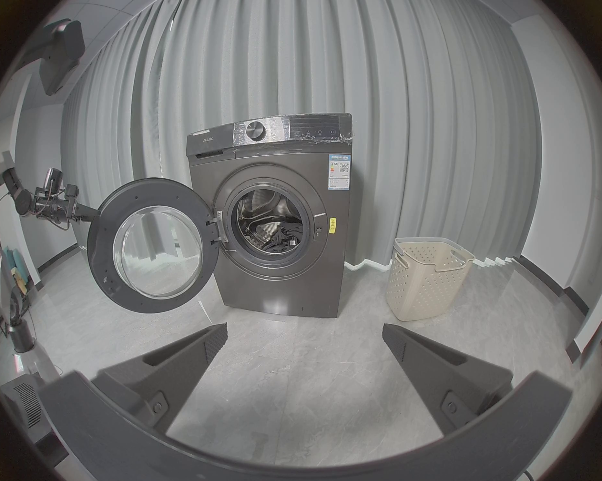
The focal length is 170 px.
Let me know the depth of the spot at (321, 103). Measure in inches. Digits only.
31
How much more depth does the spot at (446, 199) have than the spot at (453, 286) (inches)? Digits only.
12
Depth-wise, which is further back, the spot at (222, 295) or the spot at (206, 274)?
spot at (222, 295)
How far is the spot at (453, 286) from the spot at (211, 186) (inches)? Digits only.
45
